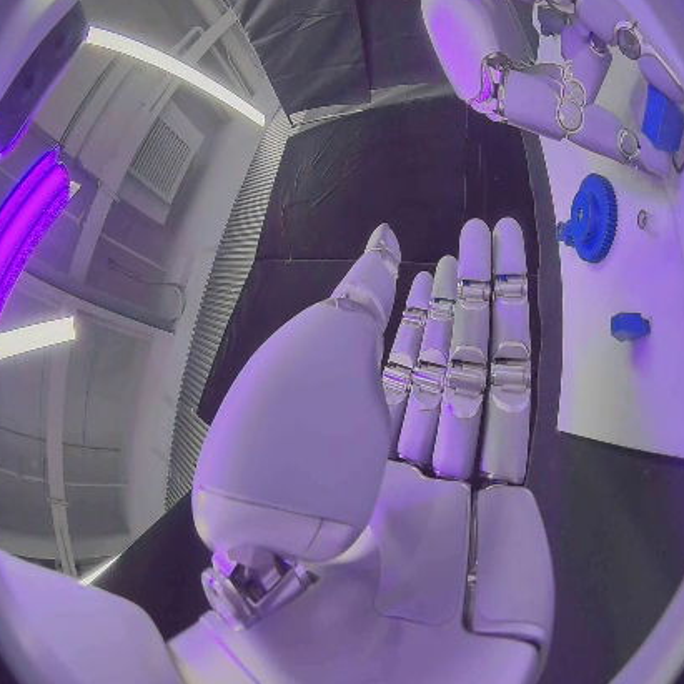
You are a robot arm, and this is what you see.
**Question:** Can you tell how far the spot at [415, 99] is from the camera? Round it. Answer in a sentence.
**Answer:** The spot at [415, 99] is at a depth of 0.86 metres.

**Question:** Compute the depth of the spot at [262, 212] in camera coordinates. Round it. Answer in a sentence.
**Answer:** The range from the camera to the spot at [262, 212] is 1.29 metres.

**Question:** Find the distance between the spot at [233, 217] and the camera. Round it. Answer in a sentence.
**Answer:** The spot at [233, 217] has a depth from the camera of 1.47 metres.

